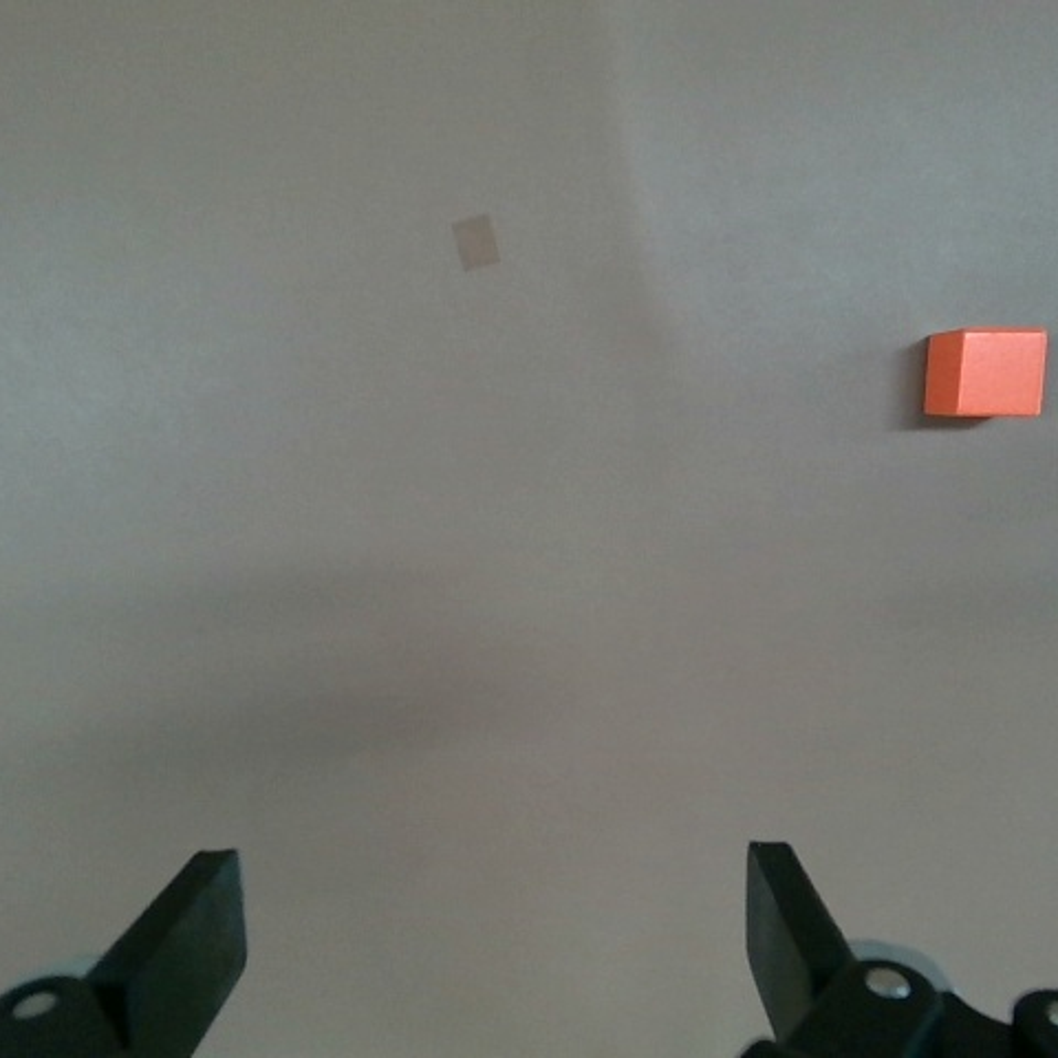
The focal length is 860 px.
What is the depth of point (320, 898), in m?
0.598
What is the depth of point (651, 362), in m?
0.534
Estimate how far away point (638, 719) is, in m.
0.573
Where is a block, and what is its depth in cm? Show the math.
Location: (984, 369)
Endpoints: (985, 329), (985, 415)
Apparent span = 415 − 329 = 86 px
Physical span ≈ 4.9 cm
Distance = focal length × physical span / apparent span = 860 × 4.9 / 86 = 49.0 cm
